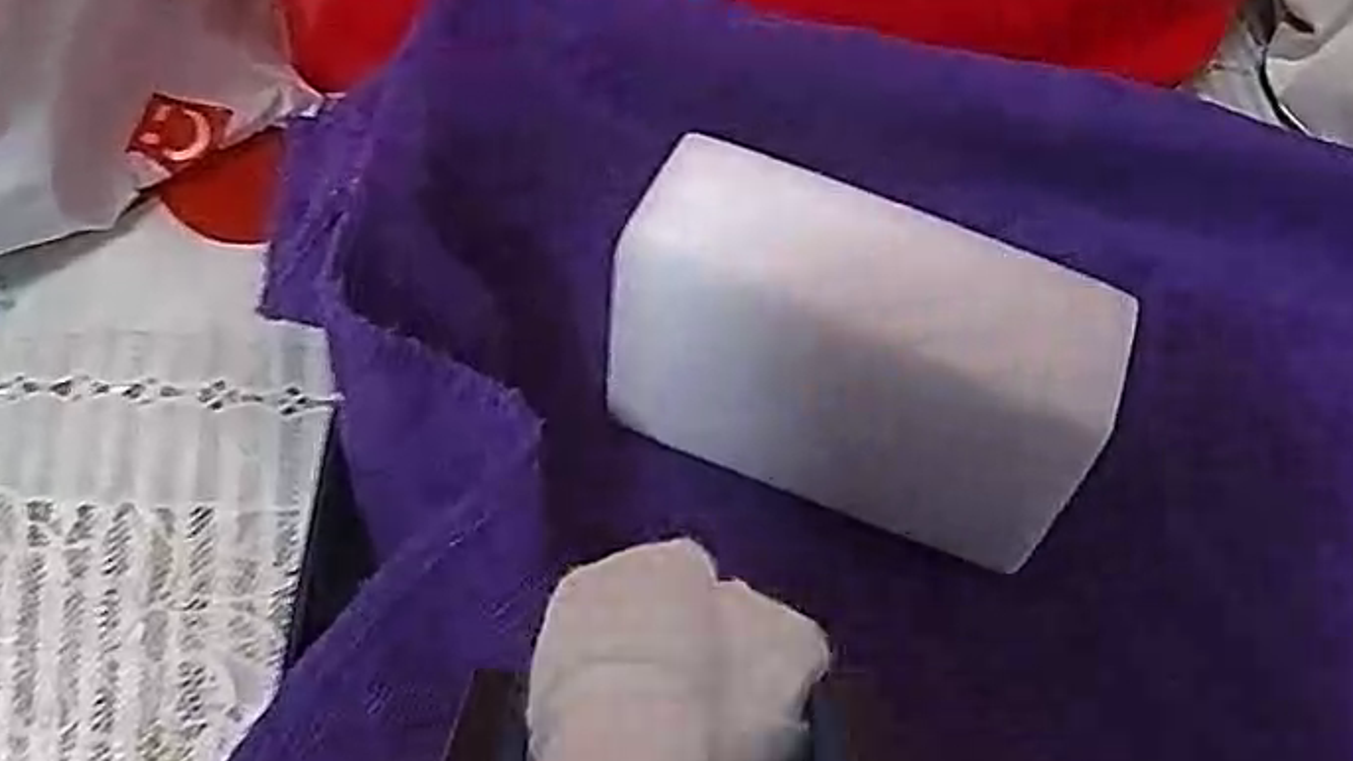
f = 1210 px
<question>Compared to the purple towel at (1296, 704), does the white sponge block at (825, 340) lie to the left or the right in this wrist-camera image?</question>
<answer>Left</answer>
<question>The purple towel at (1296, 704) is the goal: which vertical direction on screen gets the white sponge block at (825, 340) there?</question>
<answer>Down</answer>
